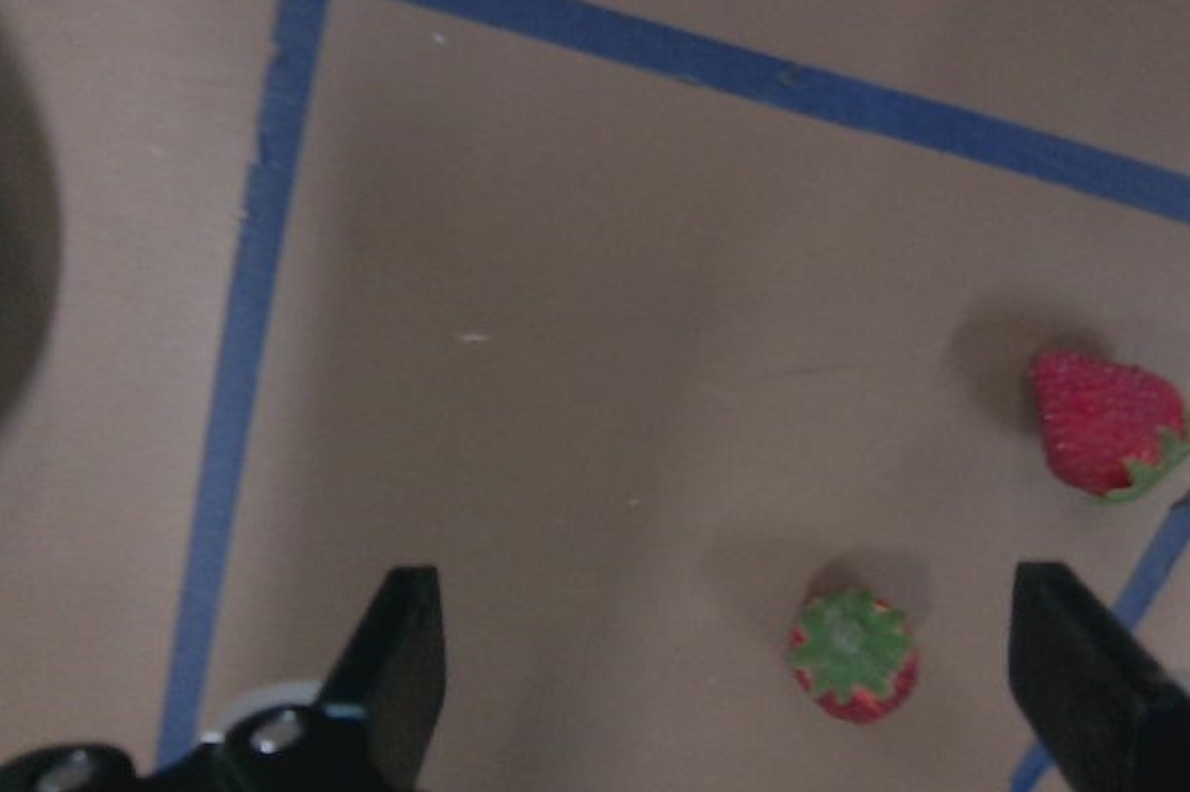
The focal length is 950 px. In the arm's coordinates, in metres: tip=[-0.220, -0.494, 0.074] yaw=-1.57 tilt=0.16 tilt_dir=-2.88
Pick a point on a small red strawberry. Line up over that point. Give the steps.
Small red strawberry: pixel (1118, 426)
Going straight down, the gripper lands at: (697, 406)
Gap right in the picture ≈ 0.090 m
Gap up in the picture ≈ 0.003 m
Picture right, in the arm's axes = (cos(yaw), sin(yaw)) = (cos(-1.57), sin(-1.57)) = (0.001, -1.000)
Picture up, in the arm's axes = (-sin(yaw), cos(yaw)) = (1.000, 0.001)
Move = gap right × picture right + gap up × picture up = 0.090 × (0.001, -1.000) + 0.003 × (1.000, 0.001) = (0.003, -0.090) m
Target = tip + move = (-0.220, -0.494) + (0.003, -0.090) = (-0.217, -0.584) m
Distance to move = √(0.003² + (-0.090)²) = 0.090 m
Lined up already (within 0.02 m)? 0.090 ≥ 0.02, so no
